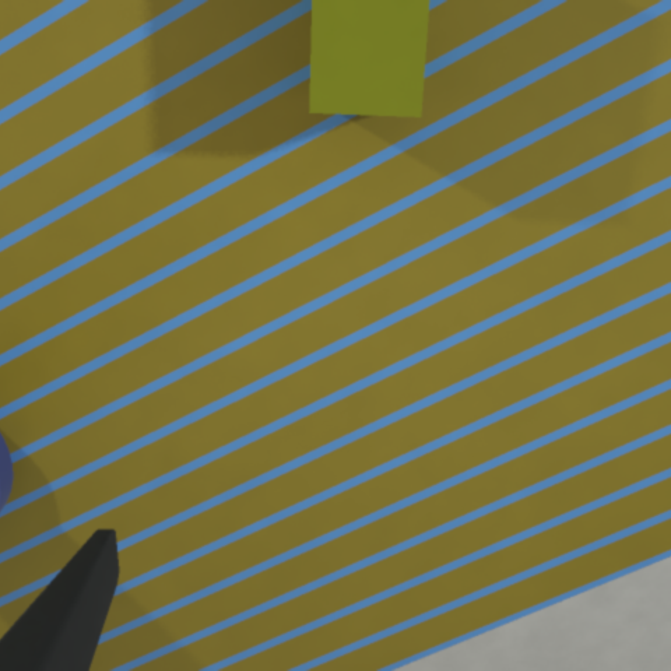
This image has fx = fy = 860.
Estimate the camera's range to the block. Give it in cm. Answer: That's 30.9cm.
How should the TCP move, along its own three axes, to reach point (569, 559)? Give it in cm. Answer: The move is 11.2cm right, 20.3cm down and 27.2cm forward.
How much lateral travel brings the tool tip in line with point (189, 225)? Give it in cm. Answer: I'd say 7.6cm left.
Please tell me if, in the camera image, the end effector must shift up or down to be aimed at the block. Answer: Nudge it up.
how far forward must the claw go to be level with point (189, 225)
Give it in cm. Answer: 27.4cm along the approach axis.
